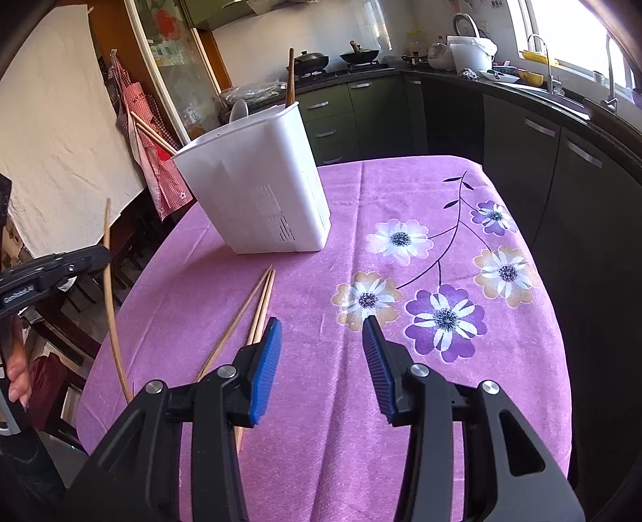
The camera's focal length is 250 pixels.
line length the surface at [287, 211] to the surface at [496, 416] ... 0.23 metres
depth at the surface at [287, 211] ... 0.24 metres
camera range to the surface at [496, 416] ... 0.05 metres
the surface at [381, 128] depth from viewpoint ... 1.54 metres
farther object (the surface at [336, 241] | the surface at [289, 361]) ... The surface at [336, 241]
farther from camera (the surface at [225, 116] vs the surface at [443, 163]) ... The surface at [225, 116]
